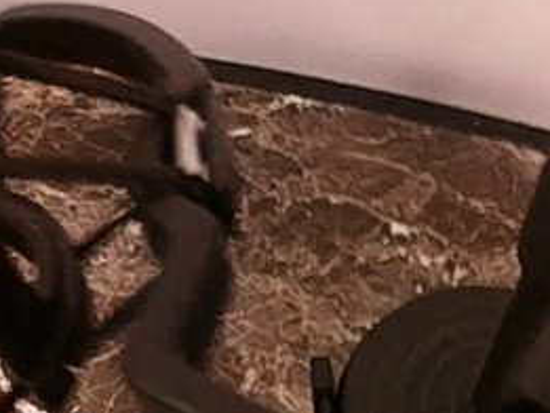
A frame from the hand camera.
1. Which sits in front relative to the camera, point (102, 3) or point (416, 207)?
Should be point (416, 207).
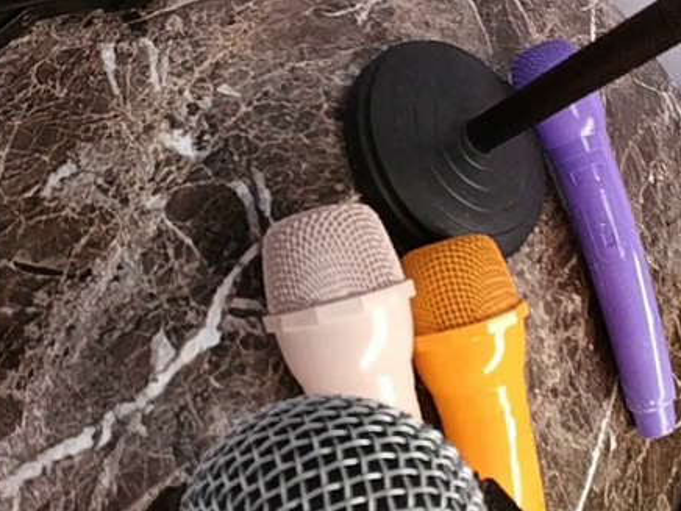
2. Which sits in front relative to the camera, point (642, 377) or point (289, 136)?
Should be point (289, 136).
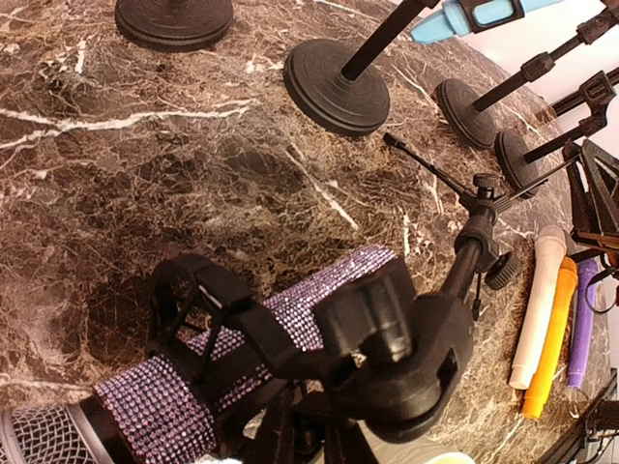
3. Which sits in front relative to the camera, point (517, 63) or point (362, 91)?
Should be point (362, 91).
